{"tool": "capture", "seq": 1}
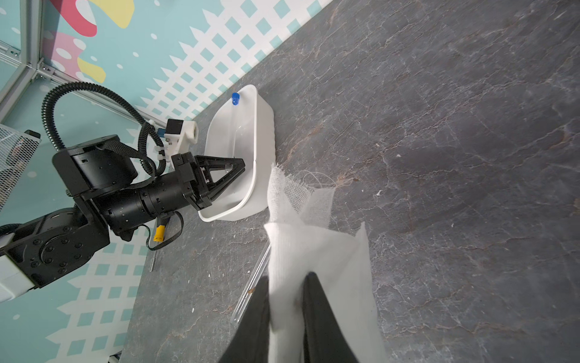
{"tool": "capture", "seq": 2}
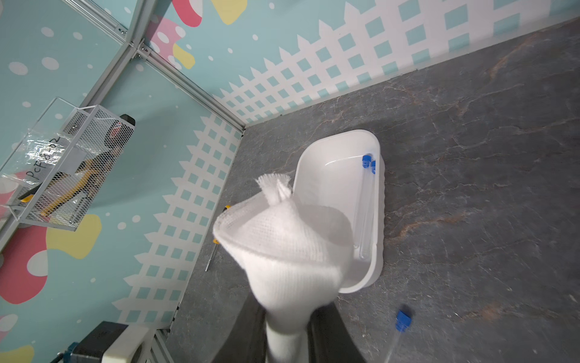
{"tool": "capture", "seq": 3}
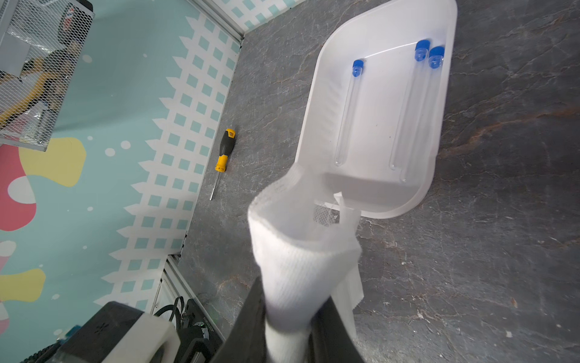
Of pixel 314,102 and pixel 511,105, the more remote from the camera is pixel 314,102.
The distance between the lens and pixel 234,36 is 70 cm.
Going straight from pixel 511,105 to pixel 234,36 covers 75 cm.
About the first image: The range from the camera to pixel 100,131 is 71 cm.
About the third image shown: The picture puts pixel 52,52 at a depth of 34 cm.
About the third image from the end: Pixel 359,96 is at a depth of 31 cm.
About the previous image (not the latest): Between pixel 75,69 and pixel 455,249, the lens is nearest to pixel 455,249.
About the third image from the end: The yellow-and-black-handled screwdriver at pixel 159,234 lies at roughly 59 cm from the camera.
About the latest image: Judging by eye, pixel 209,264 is 49 cm from the camera.
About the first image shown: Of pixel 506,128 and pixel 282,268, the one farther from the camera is pixel 506,128.
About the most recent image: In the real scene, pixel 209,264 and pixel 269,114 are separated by 37 cm, point to point.
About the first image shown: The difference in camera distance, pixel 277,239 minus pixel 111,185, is -18 cm.
